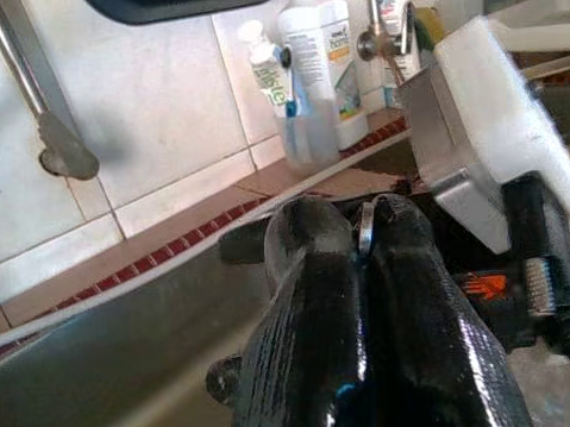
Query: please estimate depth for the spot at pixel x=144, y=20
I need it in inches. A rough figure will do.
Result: 20 inches
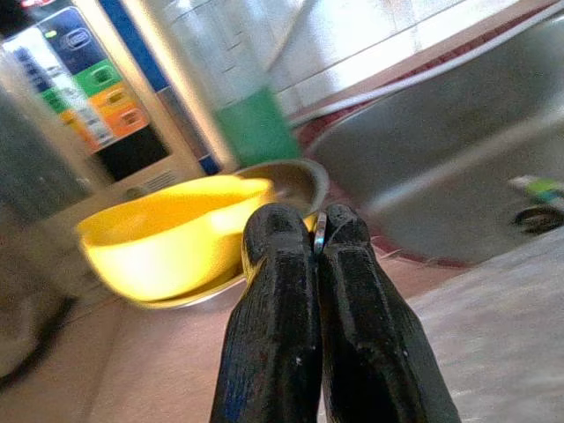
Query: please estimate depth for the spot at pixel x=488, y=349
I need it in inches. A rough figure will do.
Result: 5 inches
